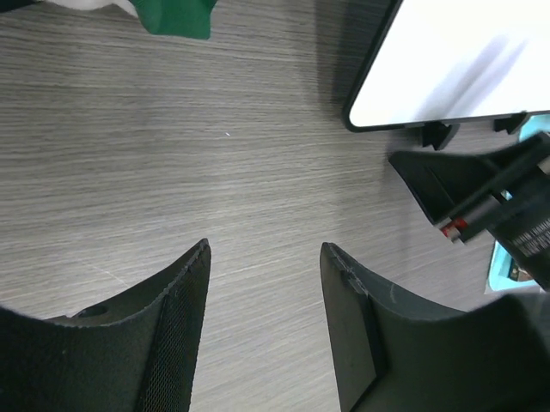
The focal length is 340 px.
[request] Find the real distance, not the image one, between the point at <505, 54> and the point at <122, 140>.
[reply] 32.4 centimeters.
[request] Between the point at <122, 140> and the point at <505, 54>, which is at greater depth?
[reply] The point at <505, 54>.
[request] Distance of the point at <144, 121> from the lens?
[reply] 21.0 centimeters.
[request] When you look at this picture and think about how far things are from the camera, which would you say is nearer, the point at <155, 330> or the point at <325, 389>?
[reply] The point at <155, 330>.
